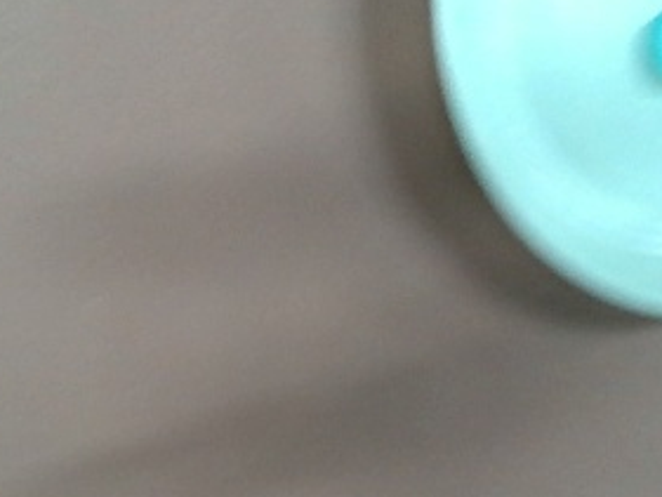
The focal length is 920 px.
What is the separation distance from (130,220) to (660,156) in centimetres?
16.7

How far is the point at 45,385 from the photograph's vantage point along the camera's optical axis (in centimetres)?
26.0

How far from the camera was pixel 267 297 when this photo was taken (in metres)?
0.27

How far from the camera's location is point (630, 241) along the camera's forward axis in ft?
0.96

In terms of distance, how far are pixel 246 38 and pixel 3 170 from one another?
76mm

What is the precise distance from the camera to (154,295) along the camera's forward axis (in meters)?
0.26

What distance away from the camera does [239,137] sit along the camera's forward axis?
0.26 metres

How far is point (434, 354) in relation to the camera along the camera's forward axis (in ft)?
0.95

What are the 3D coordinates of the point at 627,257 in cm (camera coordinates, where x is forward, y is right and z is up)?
(28.7, 9.2, -0.3)

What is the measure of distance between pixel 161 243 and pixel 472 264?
0.318 ft

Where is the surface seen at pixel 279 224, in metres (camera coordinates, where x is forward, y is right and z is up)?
(0.271, -0.015, 0.006)

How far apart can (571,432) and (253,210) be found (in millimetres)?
133

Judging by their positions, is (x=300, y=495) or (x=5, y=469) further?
(x=300, y=495)

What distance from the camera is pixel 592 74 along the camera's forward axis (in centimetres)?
28.5

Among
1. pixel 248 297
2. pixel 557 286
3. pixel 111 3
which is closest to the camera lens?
pixel 111 3

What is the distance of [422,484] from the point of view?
0.972ft

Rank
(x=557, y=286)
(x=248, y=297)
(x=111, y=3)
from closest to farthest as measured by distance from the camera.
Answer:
(x=111, y=3), (x=248, y=297), (x=557, y=286)

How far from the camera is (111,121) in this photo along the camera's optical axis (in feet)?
0.83

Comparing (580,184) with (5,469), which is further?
(580,184)

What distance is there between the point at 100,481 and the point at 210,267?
0.240ft

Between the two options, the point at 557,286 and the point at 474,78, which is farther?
the point at 557,286

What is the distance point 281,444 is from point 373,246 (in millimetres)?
68

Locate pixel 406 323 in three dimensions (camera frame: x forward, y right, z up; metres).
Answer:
(0.286, 0.023, -0.024)
